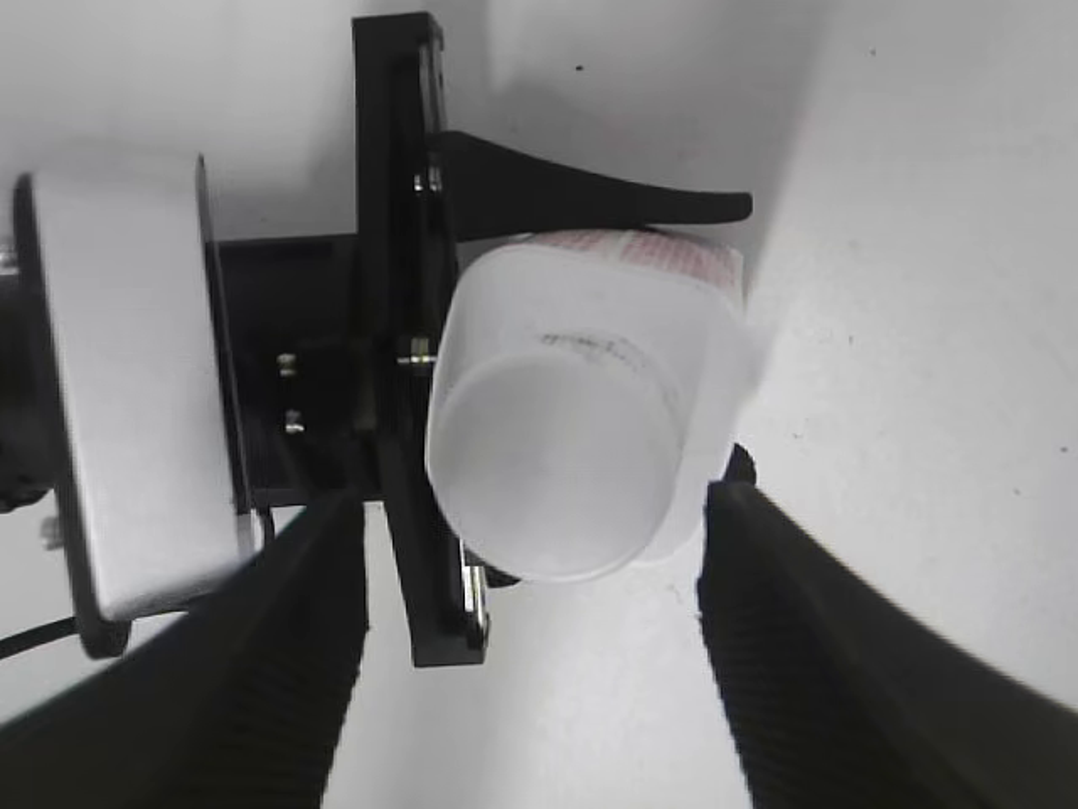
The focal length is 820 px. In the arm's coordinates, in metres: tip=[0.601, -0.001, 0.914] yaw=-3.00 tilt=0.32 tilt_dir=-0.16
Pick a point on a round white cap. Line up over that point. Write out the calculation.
Round white cap: pixel (549, 464)
Going straight down, the gripper lands at: (547, 523)
Error right in the image: about -0.001 m
Error up in the image: about 0.010 m
Image right, in the arm's axes = (cos(yaw), sin(yaw)) = (cos(-3.00), sin(-3.00)) = (-0.990, -0.141)
Image up, in the arm's axes = (-sin(yaw), cos(yaw)) = (0.141, -0.990)
Move = error right * image right + error up * image up = -0.001 * (-0.990, -0.141) + 0.010 * (0.141, -0.990) = (0.002, -0.010) m
Target = tip + move = (0.601, -0.001) + (0.002, -0.010) = (0.603, -0.011) m
Distance to move = sqrt(0.002^2 + (-0.010)^2) = 0.010 m
Lined up before moving (within 0.02 m)? 0.010 < 0.02, so yes
